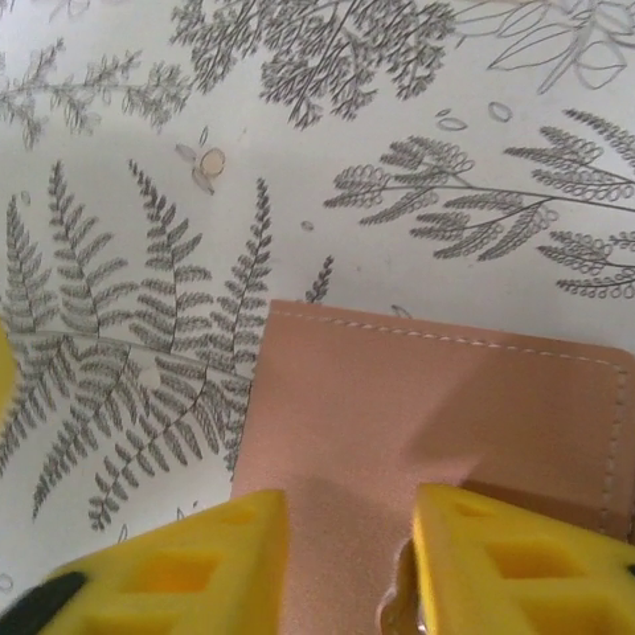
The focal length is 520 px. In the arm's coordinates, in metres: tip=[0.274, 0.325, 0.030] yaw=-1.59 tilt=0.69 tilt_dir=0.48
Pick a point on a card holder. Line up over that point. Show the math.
Card holder: pixel (451, 423)
Going straight down, the gripper lands at: (373, 503)
Offset right in the image ≈ 0.017 m
Offset up in the image ≈ 0.016 m
Image right, in the arm's axes = (cos(yaw), sin(yaw)) = (cos(-1.59), sin(-1.59)) = (-0.019, -1.000)
Image up, in the arm's axes = (-sin(yaw), cos(yaw)) = (1.000, -0.019)
Move = offset right × image right + offset up × image up = 0.017 × (-0.019, -1.000) + 0.016 × (1.000, -0.019) = (0.016, -0.017) m
Target = tip + move = (0.274, 0.325) + (0.016, -0.017) = (0.290, 0.308) m
Length of the move = √(0.016² + (-0.017)²) = 0.023 m
Already lined up (within 0.02 m)? 0.023 ≥ 0.02, so no
